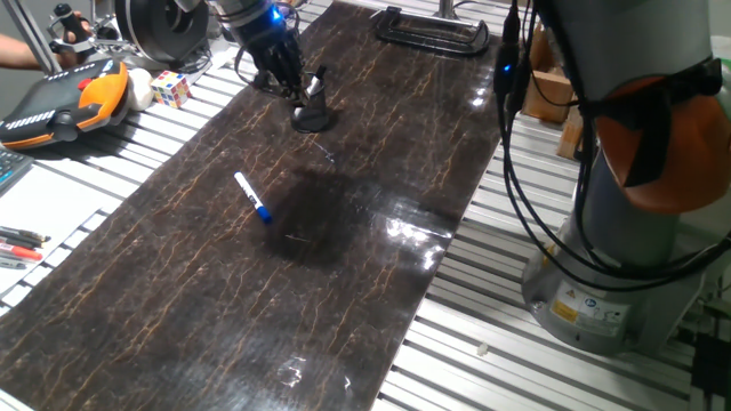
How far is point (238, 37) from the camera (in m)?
0.721
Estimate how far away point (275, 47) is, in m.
0.764
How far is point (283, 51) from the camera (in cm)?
77.8
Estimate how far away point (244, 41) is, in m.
0.723
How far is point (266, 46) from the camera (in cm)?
72.7
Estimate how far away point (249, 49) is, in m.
0.732
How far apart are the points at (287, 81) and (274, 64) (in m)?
0.037
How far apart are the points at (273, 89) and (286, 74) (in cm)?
3.5
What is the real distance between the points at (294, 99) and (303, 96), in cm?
2.8
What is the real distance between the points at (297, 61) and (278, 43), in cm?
5.4
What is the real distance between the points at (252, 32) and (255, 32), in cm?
0.3
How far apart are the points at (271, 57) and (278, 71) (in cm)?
2.4
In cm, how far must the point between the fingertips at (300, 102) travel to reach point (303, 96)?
1.1
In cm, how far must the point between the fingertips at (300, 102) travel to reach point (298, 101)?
1.9
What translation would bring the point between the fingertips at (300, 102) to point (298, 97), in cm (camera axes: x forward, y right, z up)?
-2.5, -0.1, 0.2
